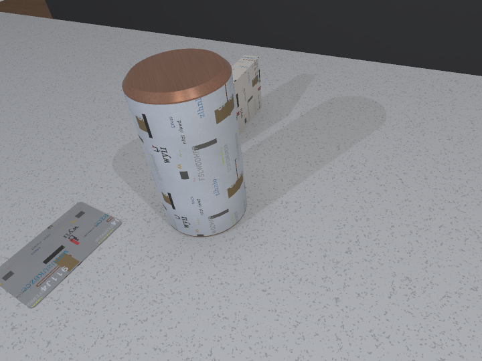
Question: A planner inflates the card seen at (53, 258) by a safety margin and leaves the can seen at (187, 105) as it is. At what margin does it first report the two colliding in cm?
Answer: roughly 4cm

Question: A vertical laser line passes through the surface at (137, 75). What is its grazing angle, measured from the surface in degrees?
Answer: roughly 90°

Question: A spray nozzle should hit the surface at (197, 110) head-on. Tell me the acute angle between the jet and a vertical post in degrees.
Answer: roughly 90°

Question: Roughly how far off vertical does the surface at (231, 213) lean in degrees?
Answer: roughly 0°

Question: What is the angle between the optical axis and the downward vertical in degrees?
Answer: roughly 48°

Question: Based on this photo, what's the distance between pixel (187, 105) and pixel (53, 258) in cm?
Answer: roughly 17cm

